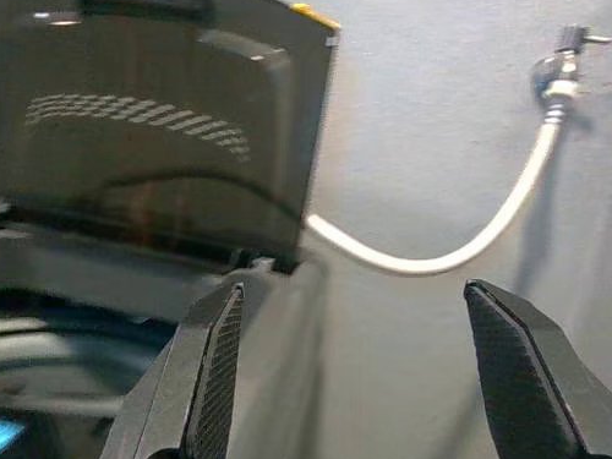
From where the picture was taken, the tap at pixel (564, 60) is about 60.8 cm away.
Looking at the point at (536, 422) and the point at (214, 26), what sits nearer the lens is the point at (536, 422).
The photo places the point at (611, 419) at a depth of 7.2 cm.
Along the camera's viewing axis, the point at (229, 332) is 9.5 cm out.
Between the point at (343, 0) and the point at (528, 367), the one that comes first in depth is the point at (528, 367).
